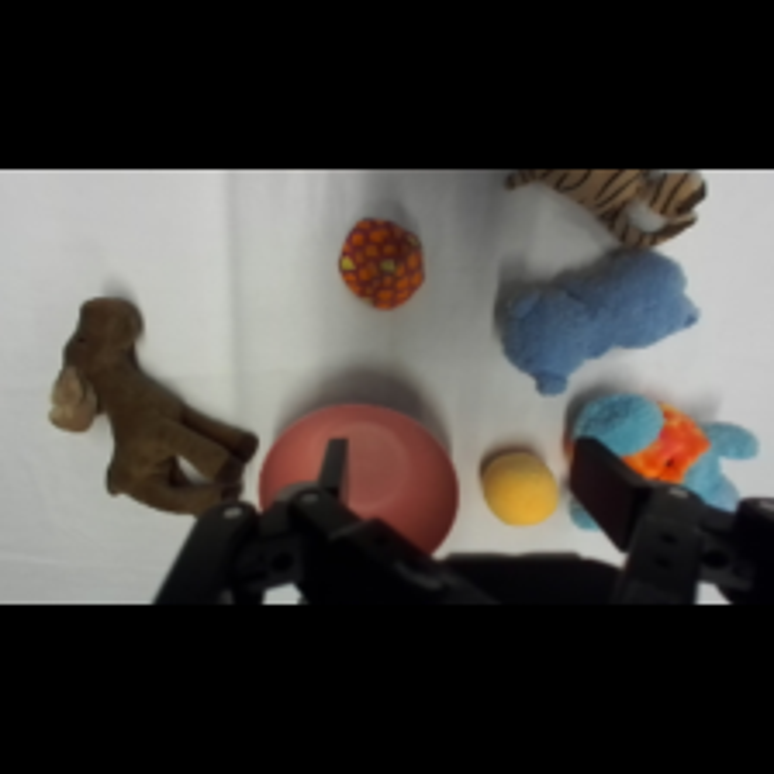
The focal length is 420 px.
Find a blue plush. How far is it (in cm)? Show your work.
Position in the image: (634, 298)
Opposite edges: (510, 359), (682, 270)
Size in the image = √((682 − 510)² + (359 − 270)²) = 194 px
Physical size ≈ 14.7 cm
Distance from the camera = focal length × physical size ÷ size in the image = 420 × 14.7 ÷ 194 = 31.8 cm
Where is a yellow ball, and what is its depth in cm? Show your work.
Position in the image: (520, 488)
Opposite edges: (485, 488), (558, 488)
Size in the image = 558 − 485 = 73 px
Physical size ≈ 6.3 cm
Distance from the camera = focal length × physical size ÷ size in the image = 420 × 6.3 ÷ 73 = 36.2 cm
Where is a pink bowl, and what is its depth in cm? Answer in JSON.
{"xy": [402, 478], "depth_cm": 42.3}
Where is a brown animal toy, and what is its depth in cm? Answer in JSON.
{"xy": [150, 430], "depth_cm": 35.8}
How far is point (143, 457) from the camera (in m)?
0.369
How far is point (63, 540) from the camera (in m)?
0.455
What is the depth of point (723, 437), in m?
0.355
